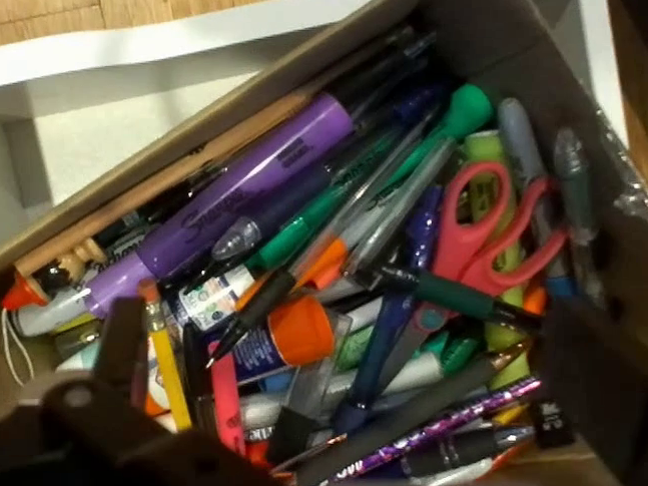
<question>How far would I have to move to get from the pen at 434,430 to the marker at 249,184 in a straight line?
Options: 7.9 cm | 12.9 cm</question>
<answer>12.9 cm</answer>
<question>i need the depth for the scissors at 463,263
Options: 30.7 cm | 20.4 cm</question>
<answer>30.7 cm</answer>
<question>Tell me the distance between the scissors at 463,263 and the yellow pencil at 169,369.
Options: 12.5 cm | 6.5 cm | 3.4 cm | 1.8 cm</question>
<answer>12.5 cm</answer>
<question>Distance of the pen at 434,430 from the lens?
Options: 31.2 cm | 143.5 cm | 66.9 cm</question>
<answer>31.2 cm</answer>
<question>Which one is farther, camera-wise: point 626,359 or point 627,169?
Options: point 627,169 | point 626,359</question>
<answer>point 627,169</answer>
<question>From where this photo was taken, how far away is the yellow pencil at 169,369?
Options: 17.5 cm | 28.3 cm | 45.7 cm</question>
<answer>28.3 cm</answer>
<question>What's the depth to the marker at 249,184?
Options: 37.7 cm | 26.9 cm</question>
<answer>26.9 cm</answer>
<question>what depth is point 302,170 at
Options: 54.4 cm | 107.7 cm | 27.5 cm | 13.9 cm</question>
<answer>27.5 cm</answer>
